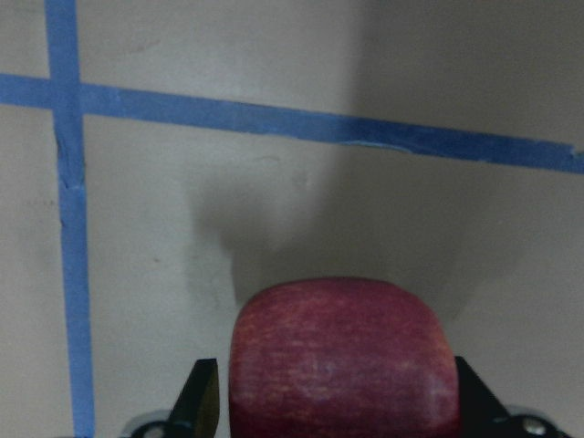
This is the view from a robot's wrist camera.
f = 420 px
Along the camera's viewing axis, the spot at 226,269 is 17 cm out.
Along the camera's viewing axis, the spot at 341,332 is 11 cm out.
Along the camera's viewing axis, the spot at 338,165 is 15 cm out.
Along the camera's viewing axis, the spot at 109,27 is 14 cm out.
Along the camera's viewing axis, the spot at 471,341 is 18 cm out.
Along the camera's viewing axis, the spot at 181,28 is 14 cm out.
